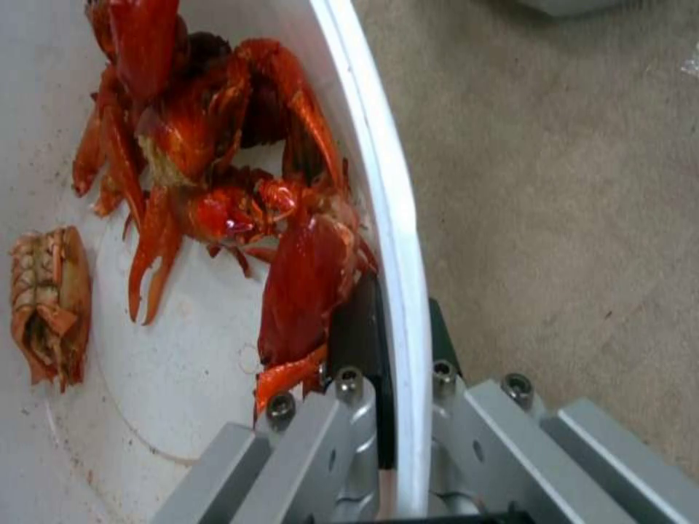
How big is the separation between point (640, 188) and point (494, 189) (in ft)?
0.687

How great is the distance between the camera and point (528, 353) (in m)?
0.590

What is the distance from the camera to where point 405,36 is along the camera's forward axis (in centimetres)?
70.3

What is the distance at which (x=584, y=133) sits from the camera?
1.891ft

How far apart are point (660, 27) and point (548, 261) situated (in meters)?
0.306

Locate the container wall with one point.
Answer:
(386, 197)

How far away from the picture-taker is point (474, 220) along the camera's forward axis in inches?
25.58

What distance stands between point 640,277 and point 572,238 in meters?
0.100

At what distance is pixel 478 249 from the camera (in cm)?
64.6

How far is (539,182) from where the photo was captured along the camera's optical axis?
23.78 inches

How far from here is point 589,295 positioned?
56.0 cm

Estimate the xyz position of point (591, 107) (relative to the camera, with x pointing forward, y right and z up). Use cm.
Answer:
(57.3, 39.2, 19.2)

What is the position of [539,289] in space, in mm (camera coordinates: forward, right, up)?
(596, 318, -32)

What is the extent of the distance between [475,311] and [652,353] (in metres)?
0.255

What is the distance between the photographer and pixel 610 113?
0.560m
